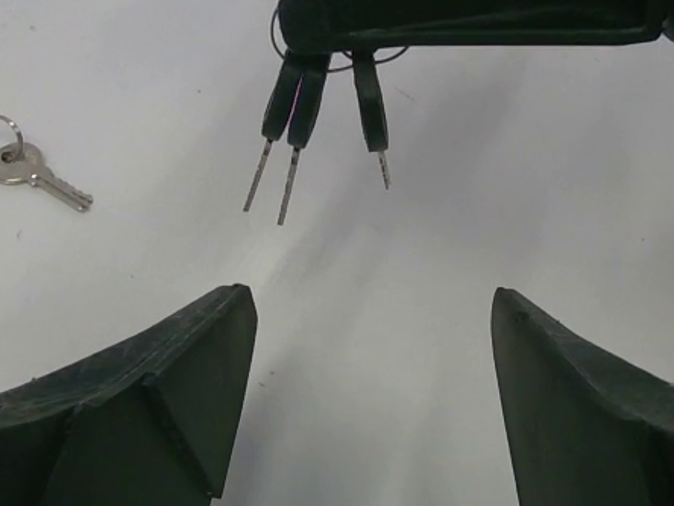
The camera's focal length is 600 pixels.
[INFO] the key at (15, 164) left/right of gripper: Left.
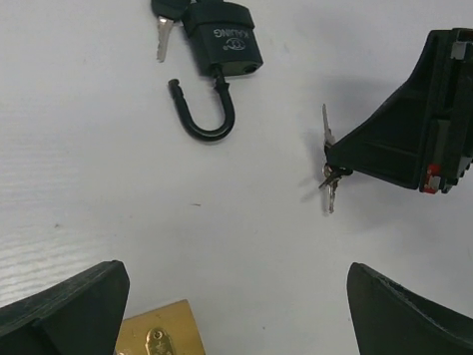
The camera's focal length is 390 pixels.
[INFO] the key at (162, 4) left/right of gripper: Left.
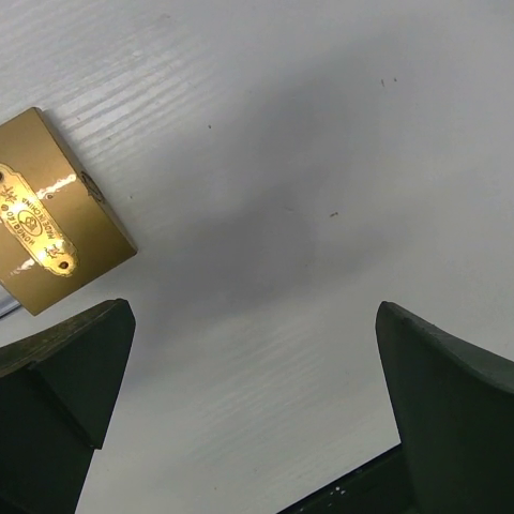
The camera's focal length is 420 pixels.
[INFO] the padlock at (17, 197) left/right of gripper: Left.
